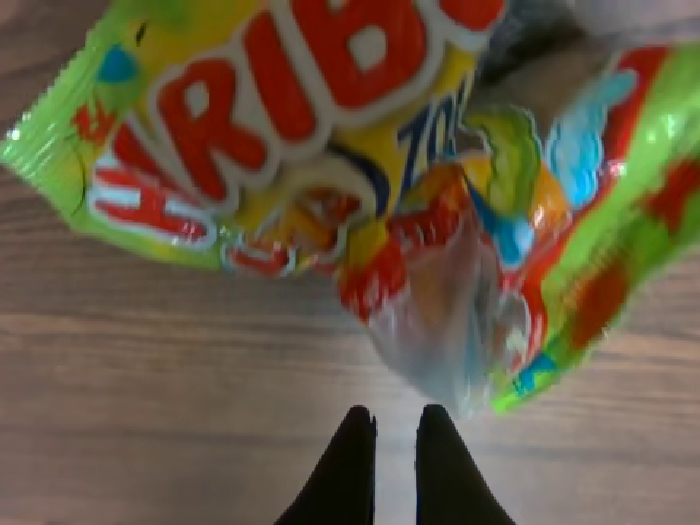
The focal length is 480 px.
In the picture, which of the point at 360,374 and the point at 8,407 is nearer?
the point at 360,374

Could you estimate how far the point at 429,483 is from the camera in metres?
0.063

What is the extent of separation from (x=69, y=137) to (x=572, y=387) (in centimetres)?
17.8

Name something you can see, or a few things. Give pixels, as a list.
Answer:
- sweet bag (403, 190)

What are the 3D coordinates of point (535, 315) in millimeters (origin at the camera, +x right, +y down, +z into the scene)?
(38, 11, 93)

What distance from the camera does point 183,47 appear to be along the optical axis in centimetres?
7.7

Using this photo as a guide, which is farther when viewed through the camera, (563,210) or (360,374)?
(360,374)

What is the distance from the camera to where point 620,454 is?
7.80 inches

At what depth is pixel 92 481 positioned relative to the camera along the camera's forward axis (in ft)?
0.857

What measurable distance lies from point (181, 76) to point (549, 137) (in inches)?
2.37

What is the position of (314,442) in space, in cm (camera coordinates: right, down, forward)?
(-1.6, 8.2, 21.8)

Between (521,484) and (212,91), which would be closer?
(212,91)

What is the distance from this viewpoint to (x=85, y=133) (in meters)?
0.092

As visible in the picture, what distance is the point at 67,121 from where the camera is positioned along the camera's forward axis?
0.093 m

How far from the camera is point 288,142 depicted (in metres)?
0.075

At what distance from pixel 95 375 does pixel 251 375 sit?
6.8 centimetres

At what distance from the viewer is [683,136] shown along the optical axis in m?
0.066

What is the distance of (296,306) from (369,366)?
1.52 inches
